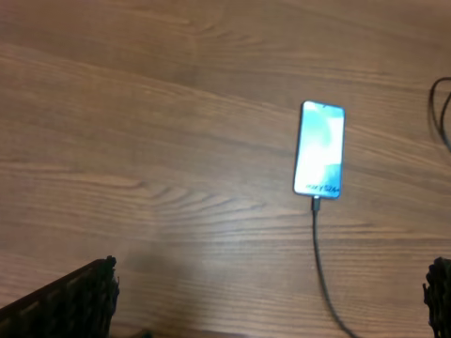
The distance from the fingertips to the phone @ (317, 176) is 396 mm.
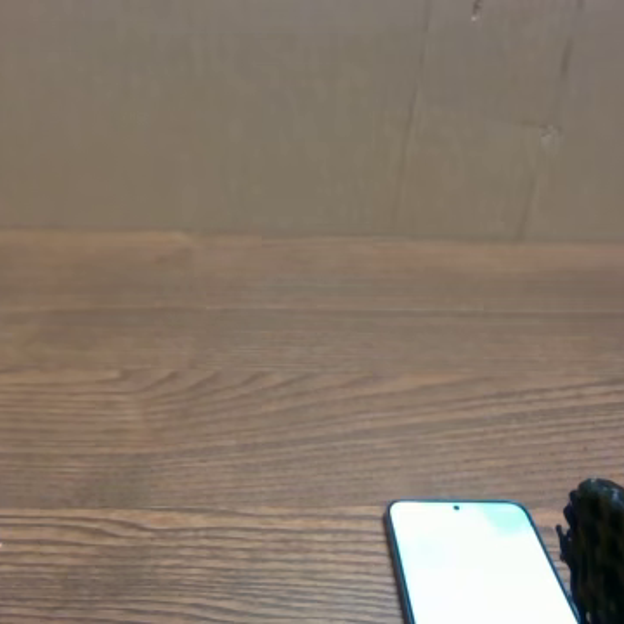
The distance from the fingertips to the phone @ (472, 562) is 221 mm.
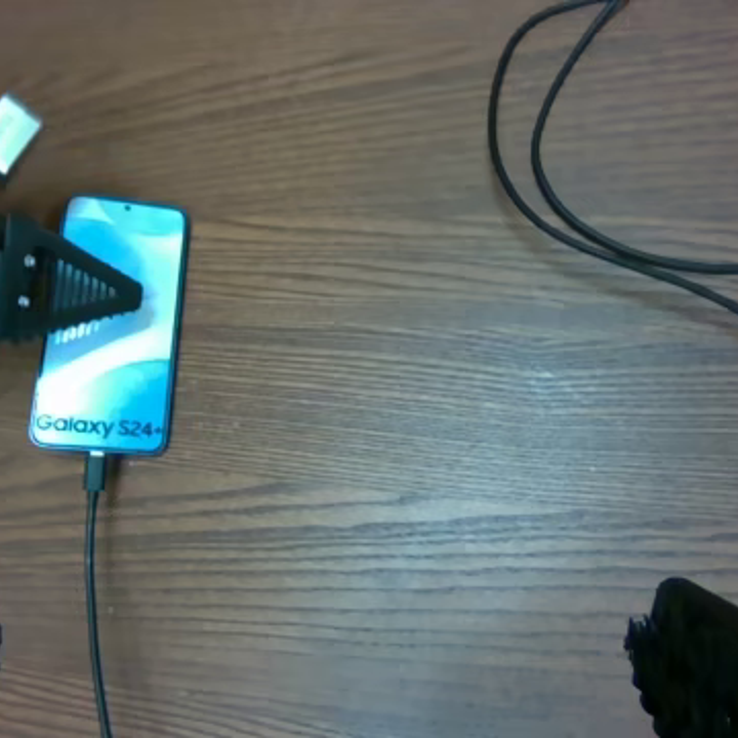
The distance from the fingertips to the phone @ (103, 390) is 326 mm.
